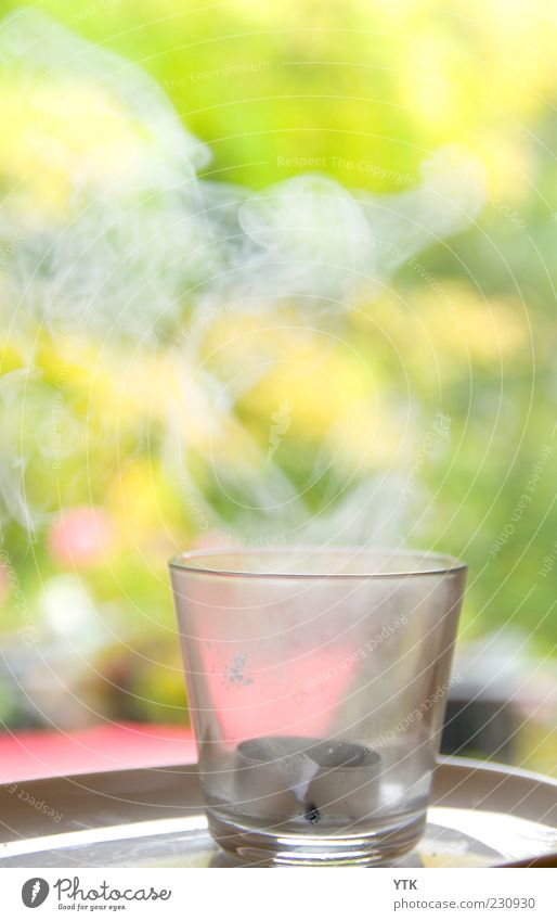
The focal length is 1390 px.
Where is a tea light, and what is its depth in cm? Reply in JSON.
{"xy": [306, 779], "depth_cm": 35.6}
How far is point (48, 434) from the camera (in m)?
0.449
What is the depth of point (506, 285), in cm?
47.1
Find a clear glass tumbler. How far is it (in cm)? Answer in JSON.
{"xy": [318, 694], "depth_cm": 35.4}
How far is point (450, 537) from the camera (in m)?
0.458
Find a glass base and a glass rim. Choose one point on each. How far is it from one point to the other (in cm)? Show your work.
Glass base: at (315, 843), depth ≈ 36.7 cm
Glass rim: at (209, 553), depth ≈ 39.4 cm
Difference in the image plane ≈ 8.0 cm
Depth difference = 39.4 - 36.7 = 2.7 cm
Total distance = √(difference in the image plane² + depth difference²) = √(8.0² + 2.7²) = 8.4 cm
